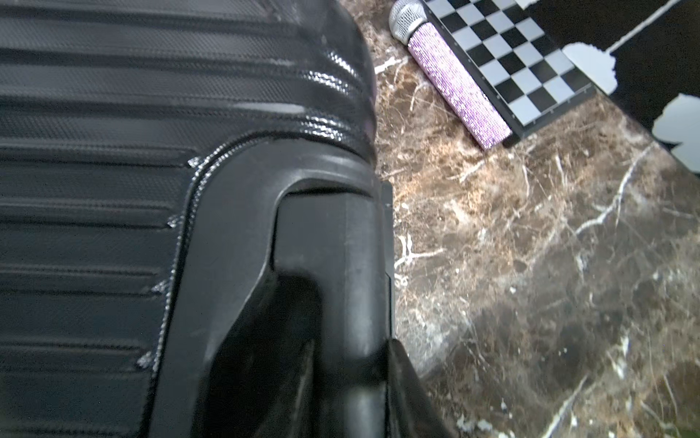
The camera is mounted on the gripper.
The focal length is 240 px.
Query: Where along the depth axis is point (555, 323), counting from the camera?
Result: About 288 millimetres.
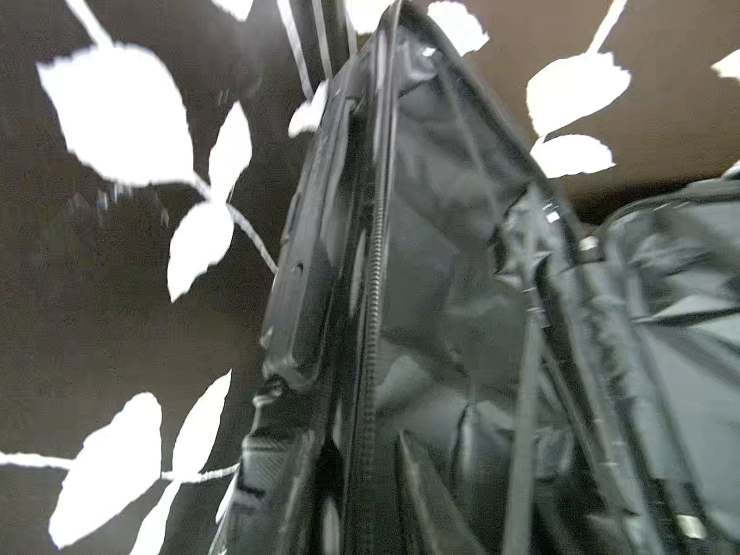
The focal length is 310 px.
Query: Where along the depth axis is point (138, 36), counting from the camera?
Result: About 193 millimetres.
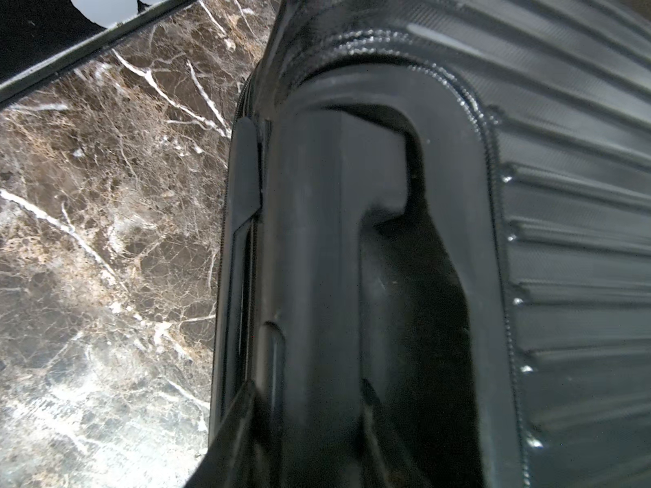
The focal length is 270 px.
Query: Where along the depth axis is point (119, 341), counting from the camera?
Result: About 225 millimetres.
